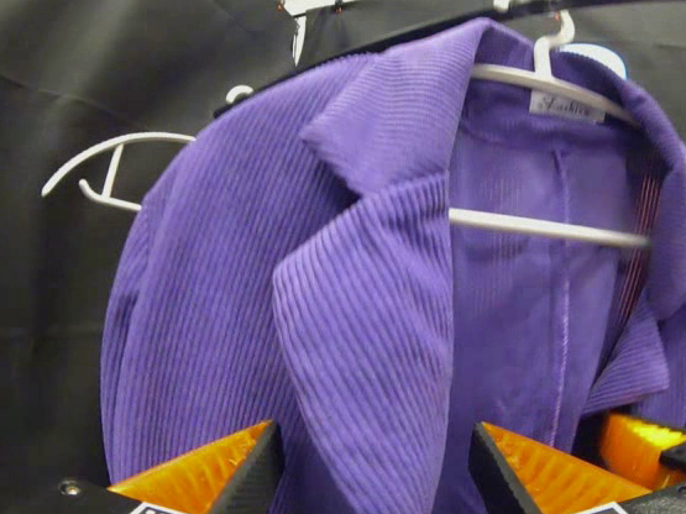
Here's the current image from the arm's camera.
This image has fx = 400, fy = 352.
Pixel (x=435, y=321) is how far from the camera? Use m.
0.131
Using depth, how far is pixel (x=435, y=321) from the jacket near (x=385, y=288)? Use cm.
2.3
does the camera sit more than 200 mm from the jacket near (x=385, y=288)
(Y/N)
N
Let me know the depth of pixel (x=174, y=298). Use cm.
15.0
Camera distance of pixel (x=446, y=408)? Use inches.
5.2
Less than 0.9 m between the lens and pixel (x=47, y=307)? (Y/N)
Y
